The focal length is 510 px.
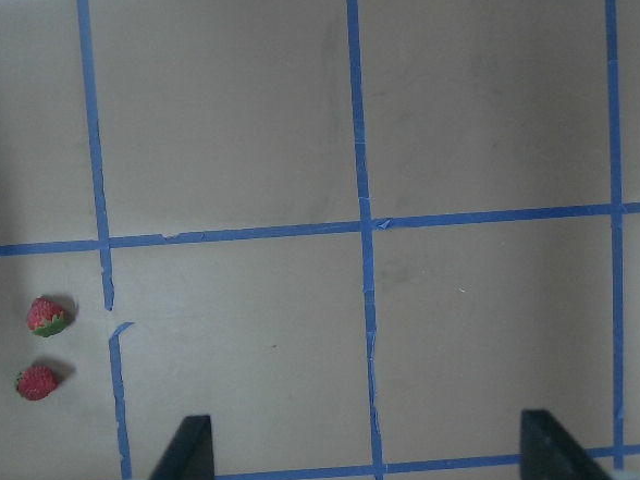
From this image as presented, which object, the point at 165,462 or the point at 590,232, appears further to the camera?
the point at 590,232

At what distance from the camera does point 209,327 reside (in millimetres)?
477

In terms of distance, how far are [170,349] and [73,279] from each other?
0.11m

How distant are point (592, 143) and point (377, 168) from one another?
7.93 inches

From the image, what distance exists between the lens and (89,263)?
0.47 metres

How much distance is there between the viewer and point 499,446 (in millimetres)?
489

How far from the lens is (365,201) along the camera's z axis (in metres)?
0.47

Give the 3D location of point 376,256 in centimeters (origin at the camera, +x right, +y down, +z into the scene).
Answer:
(5.3, 1.5, 47.4)

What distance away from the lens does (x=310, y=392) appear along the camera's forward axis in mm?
483

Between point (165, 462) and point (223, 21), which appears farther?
point (223, 21)

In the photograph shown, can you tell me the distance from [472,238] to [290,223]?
172mm

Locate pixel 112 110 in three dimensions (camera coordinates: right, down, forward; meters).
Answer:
(-0.188, -0.118, 0.461)

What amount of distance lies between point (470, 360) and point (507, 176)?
0.18m

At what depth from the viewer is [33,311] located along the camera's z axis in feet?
1.48

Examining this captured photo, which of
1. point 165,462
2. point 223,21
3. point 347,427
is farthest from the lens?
point 347,427

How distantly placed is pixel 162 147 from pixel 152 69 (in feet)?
0.23

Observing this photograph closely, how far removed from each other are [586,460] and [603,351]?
1.407 feet

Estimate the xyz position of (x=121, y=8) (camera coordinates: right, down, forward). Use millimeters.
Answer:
(-178, -208, 453)

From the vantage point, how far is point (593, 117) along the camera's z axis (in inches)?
18.26

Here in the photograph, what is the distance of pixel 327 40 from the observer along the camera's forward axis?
1.499 feet

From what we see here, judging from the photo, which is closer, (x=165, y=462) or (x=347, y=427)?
(x=165, y=462)

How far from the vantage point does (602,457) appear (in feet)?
1.61

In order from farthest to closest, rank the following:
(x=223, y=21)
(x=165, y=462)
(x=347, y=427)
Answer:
(x=347, y=427)
(x=223, y=21)
(x=165, y=462)
